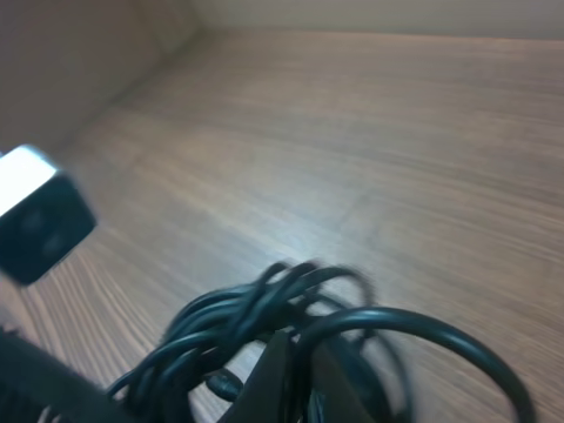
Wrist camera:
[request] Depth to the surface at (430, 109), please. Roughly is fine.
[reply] Roughly 42 centimeters.
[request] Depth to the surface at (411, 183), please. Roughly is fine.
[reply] Roughly 36 centimeters.
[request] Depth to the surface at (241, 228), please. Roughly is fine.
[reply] Roughly 41 centimeters.
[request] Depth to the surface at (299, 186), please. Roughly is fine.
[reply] Roughly 42 centimeters.
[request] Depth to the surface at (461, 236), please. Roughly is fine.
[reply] Roughly 31 centimeters.
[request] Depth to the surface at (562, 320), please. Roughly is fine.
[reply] Roughly 24 centimeters.
